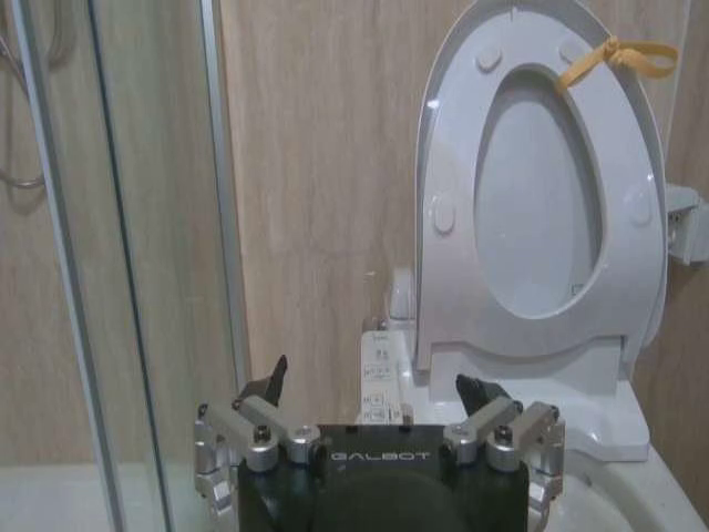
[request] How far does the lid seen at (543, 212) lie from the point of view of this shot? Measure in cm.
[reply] Looks like 60.7 cm.
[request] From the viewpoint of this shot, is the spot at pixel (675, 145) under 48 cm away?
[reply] Nope
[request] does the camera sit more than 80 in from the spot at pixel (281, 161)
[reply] Nope
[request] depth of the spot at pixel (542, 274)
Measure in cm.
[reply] Roughly 61.7 cm.
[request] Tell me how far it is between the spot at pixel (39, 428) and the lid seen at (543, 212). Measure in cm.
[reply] Straight line: 135.3 cm.
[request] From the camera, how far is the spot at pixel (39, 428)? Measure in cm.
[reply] Around 102.2 cm.
